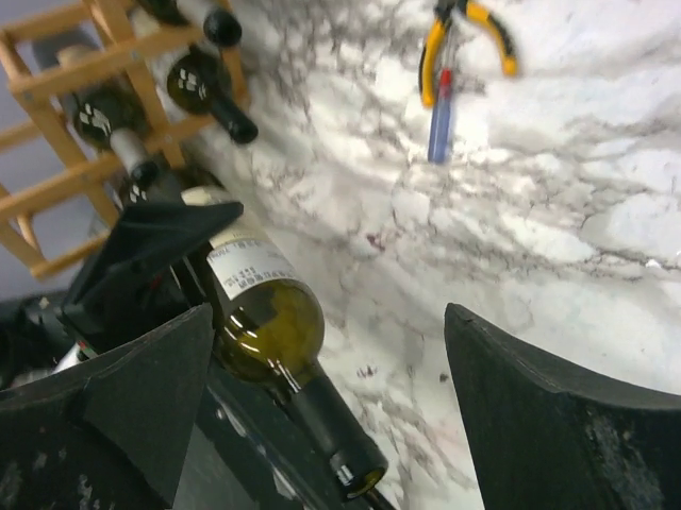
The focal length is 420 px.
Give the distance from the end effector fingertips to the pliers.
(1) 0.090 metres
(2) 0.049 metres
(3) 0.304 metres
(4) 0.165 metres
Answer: 3
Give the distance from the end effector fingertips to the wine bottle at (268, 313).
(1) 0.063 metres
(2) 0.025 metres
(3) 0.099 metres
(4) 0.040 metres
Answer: 3
